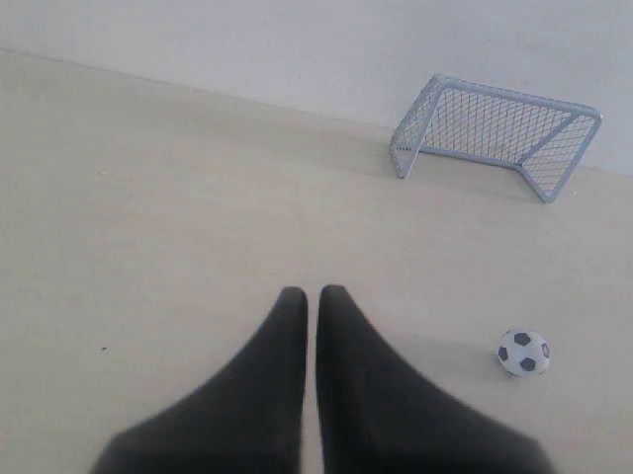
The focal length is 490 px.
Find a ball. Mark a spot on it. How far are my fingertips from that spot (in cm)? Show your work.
Where the fingertips would meet: at (321, 344), depth ≈ 12.0 cm
Ball: at (524, 350), depth ≈ 34.3 cm
Ahead = object depth − fingertip depth = 34.3 − 12.0 = 22.3 cm
Right of the fingertips ≈ 14.5 cm
Down from the fingertips ≈ 6.2 cm
Distance = √(ahead² + right² + down²) = √(22.3² + 14.5² + 6.2²) = 27.3 cm
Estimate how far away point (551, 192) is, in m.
0.614
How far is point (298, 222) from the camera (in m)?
0.460
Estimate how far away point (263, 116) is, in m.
0.643
